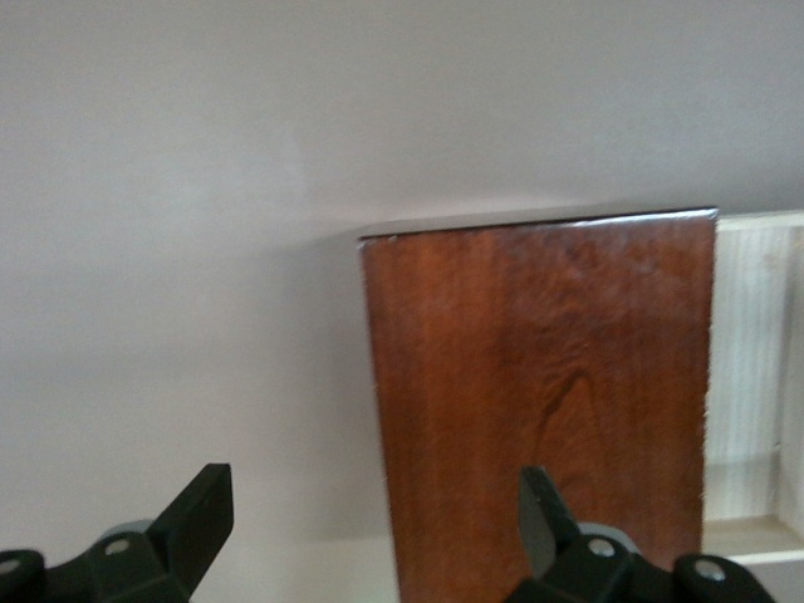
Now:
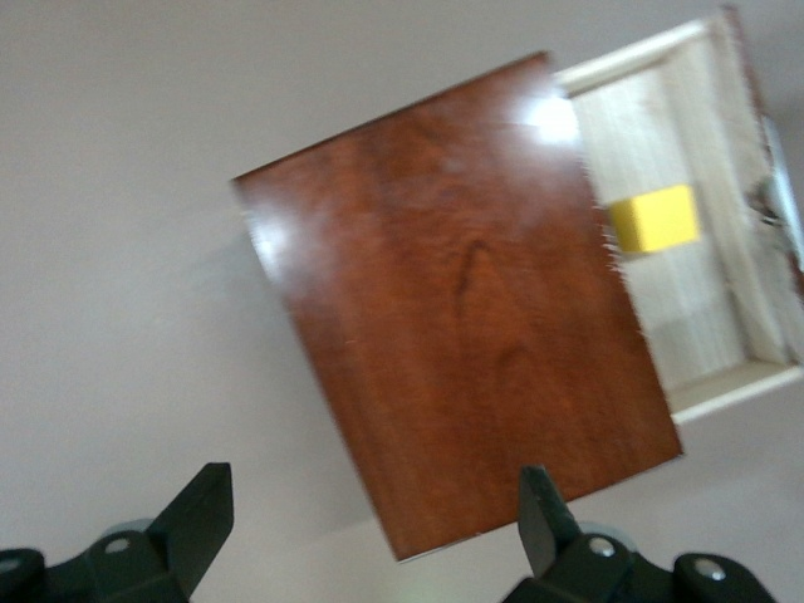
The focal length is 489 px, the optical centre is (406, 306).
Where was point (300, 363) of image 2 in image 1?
[335, 380]
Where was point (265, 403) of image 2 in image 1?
[288, 408]
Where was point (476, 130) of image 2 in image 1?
[621, 266]
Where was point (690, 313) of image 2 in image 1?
[731, 460]
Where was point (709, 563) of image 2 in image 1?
on the gripper
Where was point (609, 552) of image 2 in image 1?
on the gripper
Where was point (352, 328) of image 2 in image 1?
[433, 416]
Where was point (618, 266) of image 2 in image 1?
[705, 432]
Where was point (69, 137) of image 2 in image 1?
[162, 85]
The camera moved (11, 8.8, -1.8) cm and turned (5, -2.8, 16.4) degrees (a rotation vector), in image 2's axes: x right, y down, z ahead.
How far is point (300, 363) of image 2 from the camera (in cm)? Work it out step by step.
Match in image 1: (335, 380)
Lens distortion: small
With the camera's turn undone = (335, 380) rotated by (-5, 2.8, -16.4) degrees = (388, 437)
Parallax in x = 388 − 300 = 88 px
Pixels from centre = 388 − 406 = -18 px
Depth = (focal length × move right − pixels from centre × move ahead) / parallax = (489 × 11 − (-18) × (-1.8)) / 88 = (5379 − 32.4) / 88 = 5346.6 / 88 = 60.8 cm
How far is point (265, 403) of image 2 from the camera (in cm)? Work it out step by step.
Match in image 1: (288, 408)
Lens distortion: small
With the camera's turn undone = (288, 408) rotated by (-5, 2.8, -16.4) degrees = (350, 478)
Parallax in x = 350 − 265 = 85 px
Pixels from centre = 350 − 406 = -56 px
Depth = (focal length × move right − pixels from centre × move ahead) / parallax = (489 × 11 − (-56) × (-1.8)) / 85 = (5379 − 100.8) / 85 = 5278.2 / 85 = 62.1 cm
